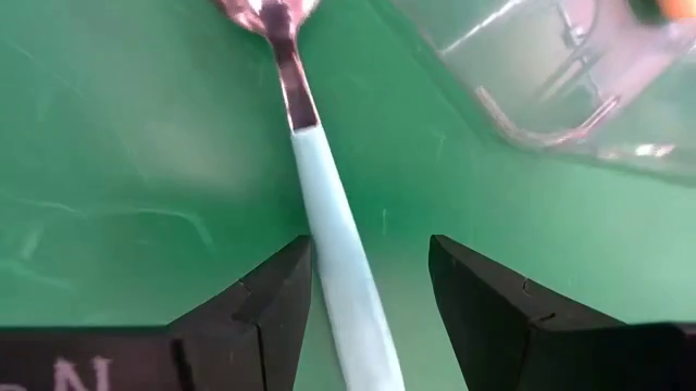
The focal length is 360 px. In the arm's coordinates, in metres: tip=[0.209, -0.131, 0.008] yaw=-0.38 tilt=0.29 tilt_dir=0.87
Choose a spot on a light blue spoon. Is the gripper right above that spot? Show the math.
Light blue spoon: pixel (325, 217)
Going straight down, the gripper lands at: (371, 241)
Gap right in the image ≈ -0.016 m
Gap up in the image ≈ 0.011 m
Image right, in the arm's axes = (cos(yaw), sin(yaw)) = (cos(-0.38), sin(-0.38)) = (0.929, -0.371)
Image up, in the arm's axes = (-sin(yaw), cos(yaw)) = (0.371, 0.929)
Move = gap right × image right + gap up × image up = -0.016 × (0.929, -0.371) + 0.011 × (0.371, 0.929) = (-0.011, 0.016) m
Goal = tip + move = (0.209, -0.131) + (-0.011, 0.016) = (0.198, -0.115) m
Length of the move = √((-0.011)² + 0.016²) = 0.019 m
Lined up (within 0.02 m)? 0.019 < 0.02, so yes
